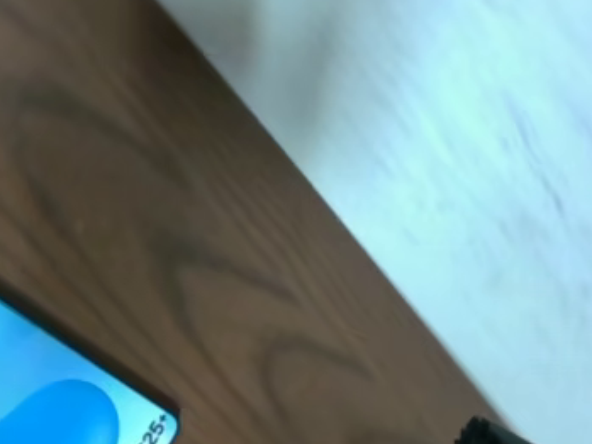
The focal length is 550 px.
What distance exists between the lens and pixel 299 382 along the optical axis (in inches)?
13.80

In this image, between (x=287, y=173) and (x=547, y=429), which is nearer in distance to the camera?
(x=287, y=173)

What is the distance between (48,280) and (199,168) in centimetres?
10.5

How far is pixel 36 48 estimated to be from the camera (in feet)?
0.830

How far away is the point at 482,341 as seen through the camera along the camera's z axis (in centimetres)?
41.5

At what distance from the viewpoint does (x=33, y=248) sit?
0.808 ft

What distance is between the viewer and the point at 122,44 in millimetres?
282

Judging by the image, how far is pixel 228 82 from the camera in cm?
32.3

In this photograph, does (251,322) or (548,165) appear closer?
(548,165)

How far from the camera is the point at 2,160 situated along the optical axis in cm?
24.0

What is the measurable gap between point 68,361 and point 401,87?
0.202m

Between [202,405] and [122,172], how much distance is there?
138 mm

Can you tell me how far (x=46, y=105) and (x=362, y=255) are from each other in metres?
0.230

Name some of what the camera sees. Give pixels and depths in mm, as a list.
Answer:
- phone [38,419]: 234 mm
- white wall [509,117]: 253 mm

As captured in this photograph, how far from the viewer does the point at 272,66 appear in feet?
0.974

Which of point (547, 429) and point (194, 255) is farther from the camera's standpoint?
point (547, 429)

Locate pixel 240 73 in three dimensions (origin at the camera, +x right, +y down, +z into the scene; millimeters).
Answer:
(-32, -83, 312)

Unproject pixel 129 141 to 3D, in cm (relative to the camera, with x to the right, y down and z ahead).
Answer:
(-8.7, -4.2, 28.2)
